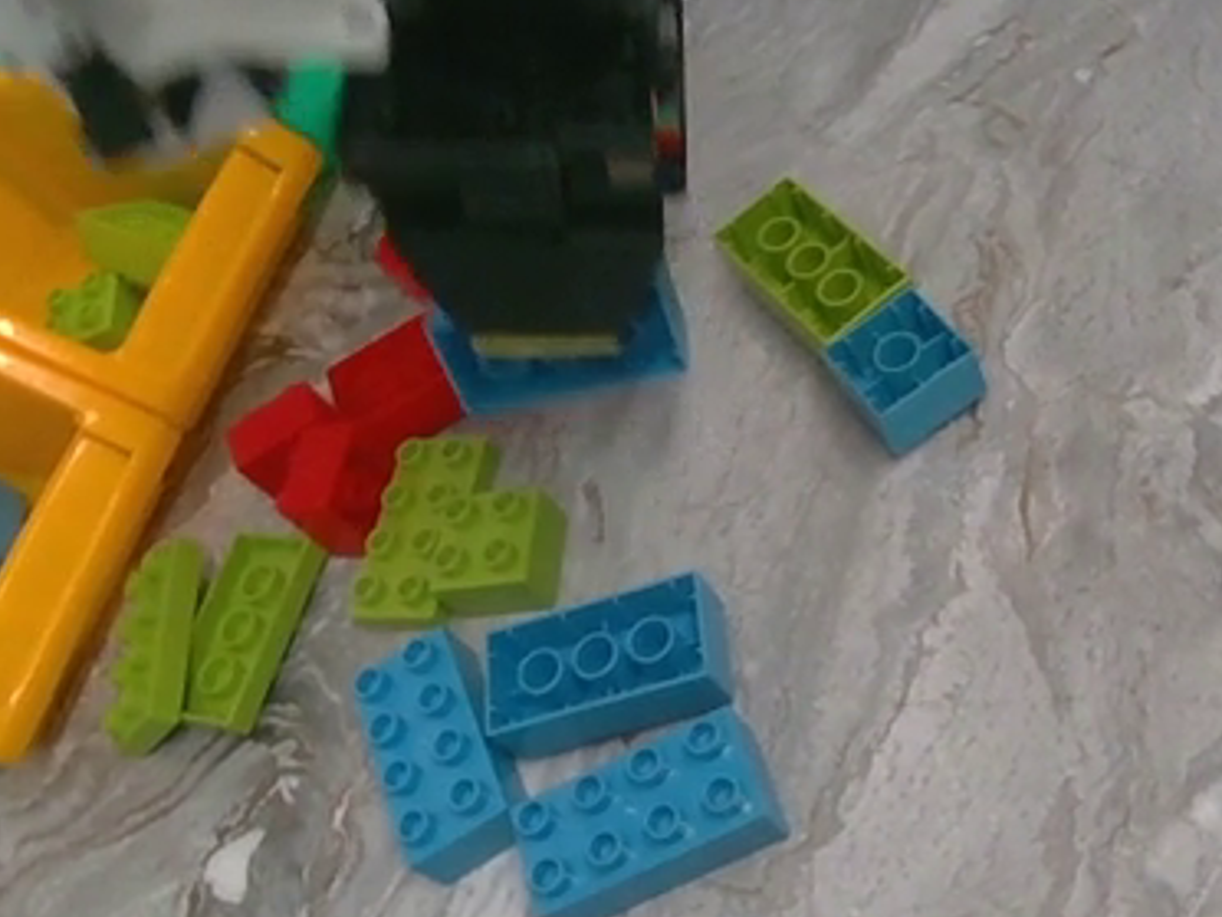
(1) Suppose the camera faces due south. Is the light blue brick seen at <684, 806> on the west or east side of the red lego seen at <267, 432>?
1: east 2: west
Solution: 2
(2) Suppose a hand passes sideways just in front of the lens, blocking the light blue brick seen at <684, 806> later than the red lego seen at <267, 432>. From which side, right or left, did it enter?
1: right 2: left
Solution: 2
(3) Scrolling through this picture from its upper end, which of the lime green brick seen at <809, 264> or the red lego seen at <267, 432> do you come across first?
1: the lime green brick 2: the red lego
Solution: 1
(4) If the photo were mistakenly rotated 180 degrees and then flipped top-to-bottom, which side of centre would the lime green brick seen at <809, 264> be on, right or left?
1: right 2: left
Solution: 2
